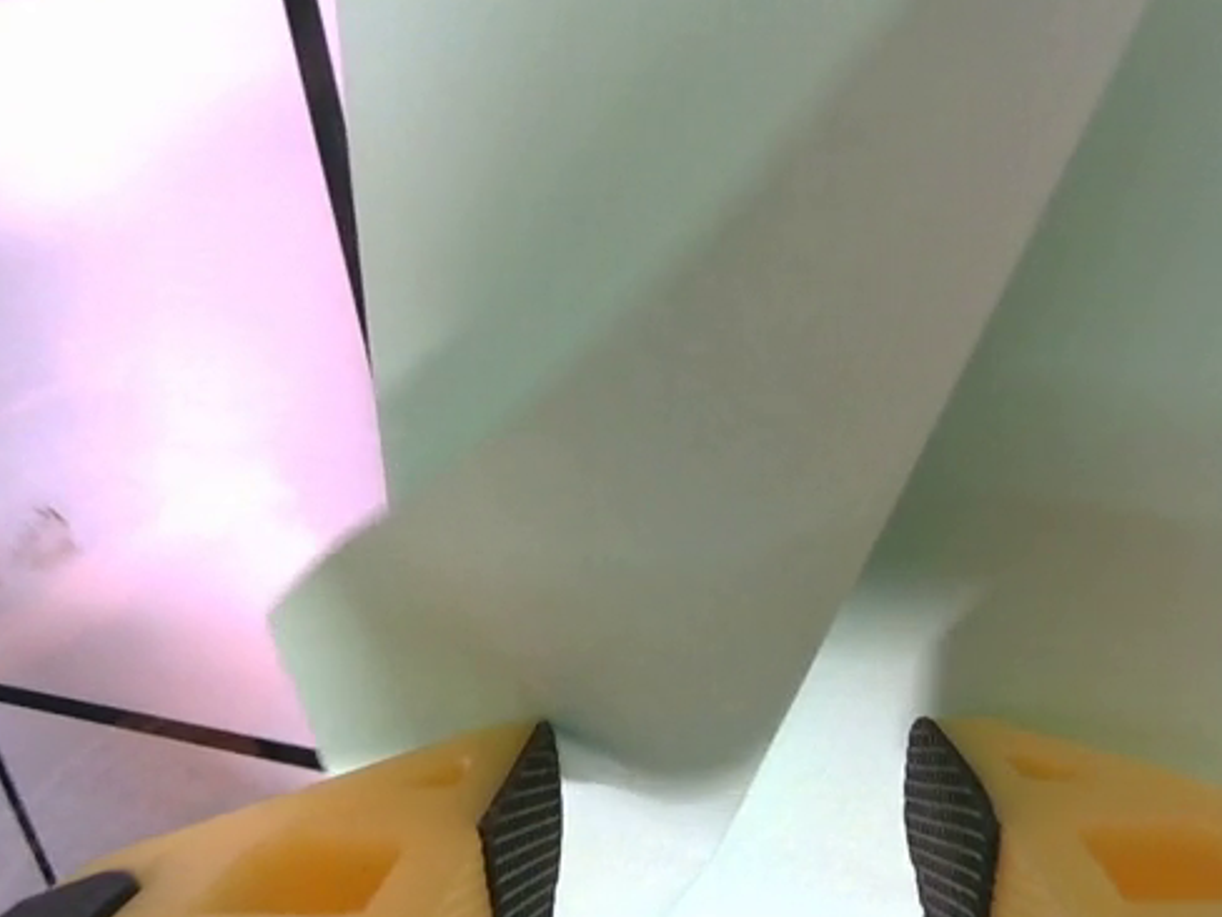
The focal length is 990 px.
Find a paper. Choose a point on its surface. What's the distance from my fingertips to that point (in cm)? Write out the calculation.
Where the fingertips would meet: pixel (737, 769), depth ≈ 9.3 cm
Paper: pixel (702, 204), depth ≈ 8.4 cm
Forward = object depth - fingertip depth = 8.4 - 9.3 = -0.9 cm
Right of the fingertips ≈ -0.3 cm
Down from the fingertips ≈ -5.1 cm
Distance = sqrt(forward^2 + right^2 + down^2) = sqrt((-0.9)^2 + (-0.3)^2 + (-5.1)^2) = 5.2 cm
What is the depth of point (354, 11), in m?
0.09
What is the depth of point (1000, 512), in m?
0.09
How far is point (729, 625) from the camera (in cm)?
10.1
